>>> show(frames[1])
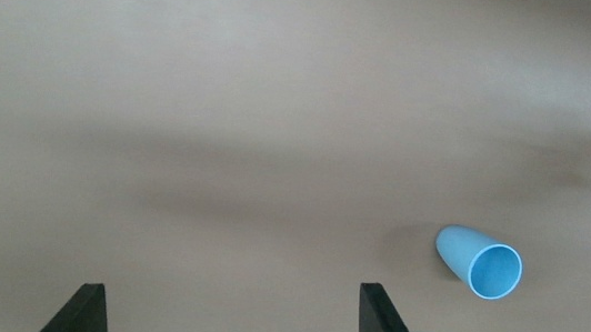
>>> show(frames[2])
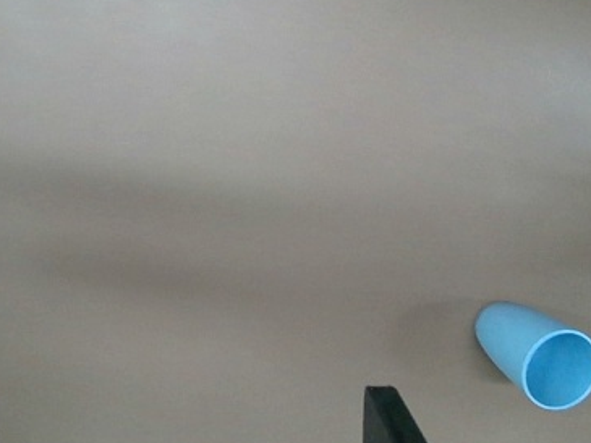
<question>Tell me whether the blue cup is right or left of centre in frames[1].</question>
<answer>right</answer>
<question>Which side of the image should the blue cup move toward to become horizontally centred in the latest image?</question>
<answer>left</answer>
